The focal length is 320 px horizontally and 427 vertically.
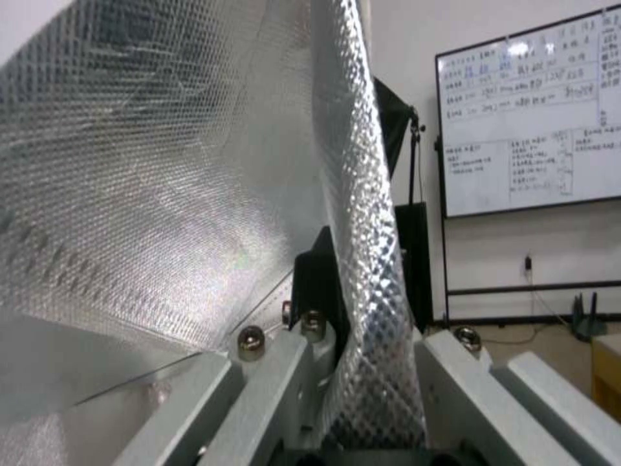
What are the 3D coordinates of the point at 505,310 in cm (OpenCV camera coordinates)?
(157.9, 47.5, 255.1)

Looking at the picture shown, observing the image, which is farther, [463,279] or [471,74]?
[463,279]

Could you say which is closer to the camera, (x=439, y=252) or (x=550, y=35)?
(x=550, y=35)

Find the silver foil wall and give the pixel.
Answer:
(369, 272)

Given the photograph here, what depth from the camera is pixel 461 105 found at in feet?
7.141

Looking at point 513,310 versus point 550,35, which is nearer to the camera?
point 550,35

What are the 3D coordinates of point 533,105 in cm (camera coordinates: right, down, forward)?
(146.4, -62.9, 205.9)

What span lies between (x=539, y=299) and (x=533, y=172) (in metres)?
0.839

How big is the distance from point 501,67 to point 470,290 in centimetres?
129.2

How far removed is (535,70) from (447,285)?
132.0 cm

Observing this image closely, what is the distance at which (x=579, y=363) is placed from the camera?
2.061m

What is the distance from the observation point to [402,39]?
241.3 centimetres

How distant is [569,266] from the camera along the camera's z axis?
2408 mm

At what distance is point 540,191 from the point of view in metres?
2.128

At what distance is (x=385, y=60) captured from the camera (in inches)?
97.30

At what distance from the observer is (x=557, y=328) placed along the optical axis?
95.89 inches

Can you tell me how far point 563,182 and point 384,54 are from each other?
4.658 ft

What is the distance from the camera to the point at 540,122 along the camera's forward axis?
2.064m
